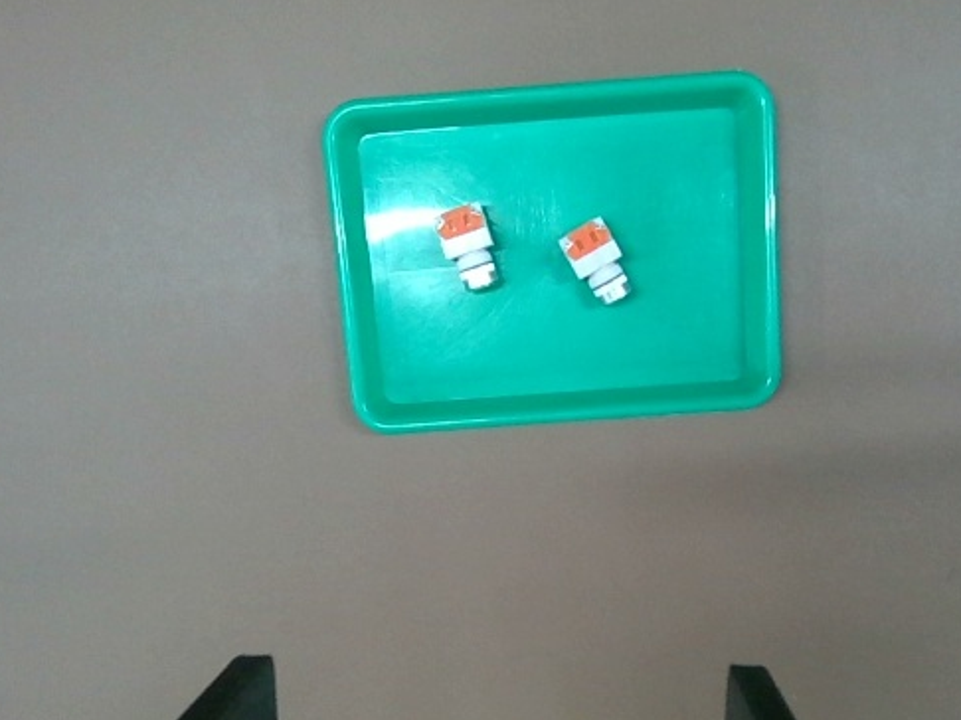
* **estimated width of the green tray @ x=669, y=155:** 33.5 centimeters
